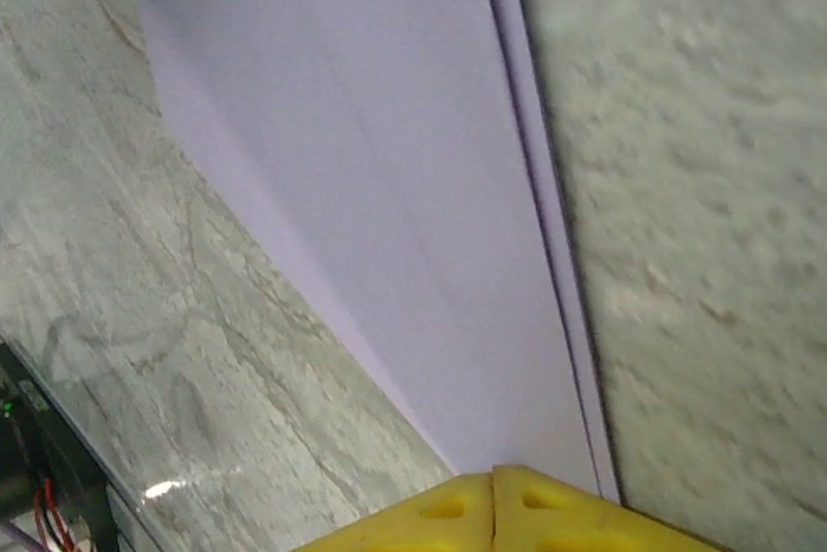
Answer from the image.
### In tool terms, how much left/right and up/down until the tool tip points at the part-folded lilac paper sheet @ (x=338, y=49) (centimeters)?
2.4 left; 5.8 up

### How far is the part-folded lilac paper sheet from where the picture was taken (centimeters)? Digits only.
10.0

